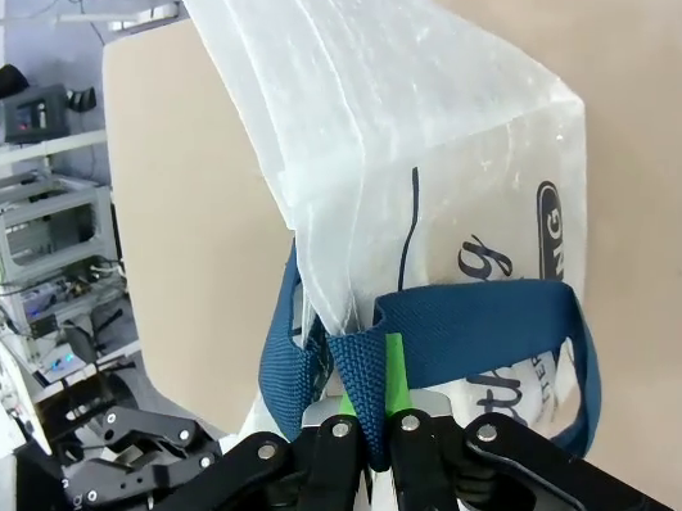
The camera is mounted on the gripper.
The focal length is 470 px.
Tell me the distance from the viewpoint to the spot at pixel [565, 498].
7 centimeters
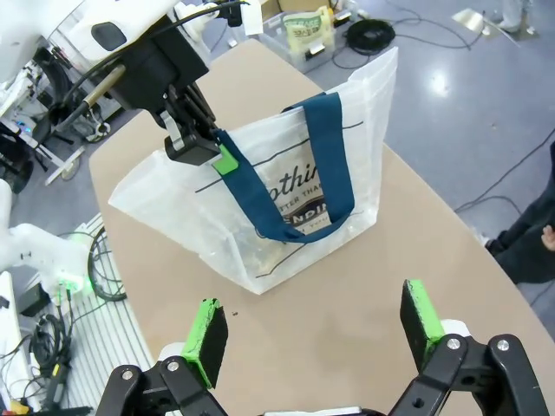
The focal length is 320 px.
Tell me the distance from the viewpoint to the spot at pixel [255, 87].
80 centimeters
